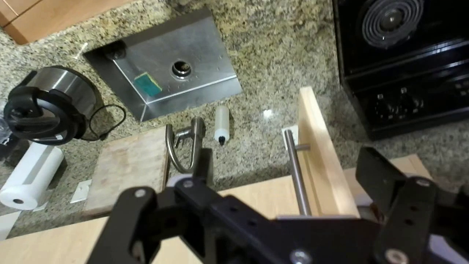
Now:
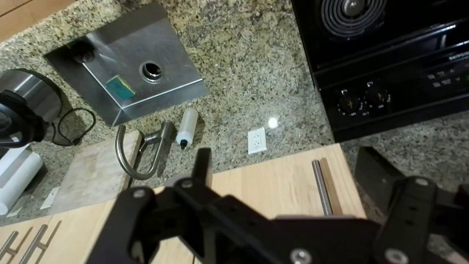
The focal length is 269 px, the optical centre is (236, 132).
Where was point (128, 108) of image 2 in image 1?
[153, 103]
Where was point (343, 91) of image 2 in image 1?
[379, 96]
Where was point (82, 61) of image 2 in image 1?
[114, 58]
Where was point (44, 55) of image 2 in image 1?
[83, 54]
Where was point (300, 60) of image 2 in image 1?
[332, 65]
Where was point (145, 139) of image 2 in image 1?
[176, 135]
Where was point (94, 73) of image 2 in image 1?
[123, 70]
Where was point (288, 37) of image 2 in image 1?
[325, 44]
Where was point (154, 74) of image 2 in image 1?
[183, 72]
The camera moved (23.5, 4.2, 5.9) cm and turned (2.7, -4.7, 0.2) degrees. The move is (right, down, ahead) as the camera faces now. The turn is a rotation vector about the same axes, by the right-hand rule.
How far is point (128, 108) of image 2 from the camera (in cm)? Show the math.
Match in image 1: (153, 103)
Lens distortion: small
Corrected for the turn = (153, 103) rotated by (-2.7, 4.7, -0.2) degrees = (177, 117)
Disparity in x = 177 − 128 = 49 px
Pixels from centre = 177 − 236 = -59 px
Depth = (focal length × move right − pixels from centre × move ahead) ÷ disparity = (269 × 23.5 − (-59) × 5.9) ÷ 49 = (6321.5 − (-348.1)) ÷ 49 = 6669.6 ÷ 49 = 136.1 cm
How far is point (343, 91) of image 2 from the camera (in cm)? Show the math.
Match in image 1: (379, 96)
Lens distortion: small
Corrected for the turn = (379, 96) rotated by (-2.7, 4.7, -0.2) degrees = (408, 107)
Disparity in x = 408 − 343 = 65 px
Pixels from centre = 408 − 236 = 172 px
Depth = (focal length × move right − pixels from centre × move ahead) ÷ disparity = (269 × 23.5 − 172 × 5.9) ÷ 65 = (6321.5 − 1014.8) ÷ 65 = 5306.7 ÷ 65 = 81.6 cm
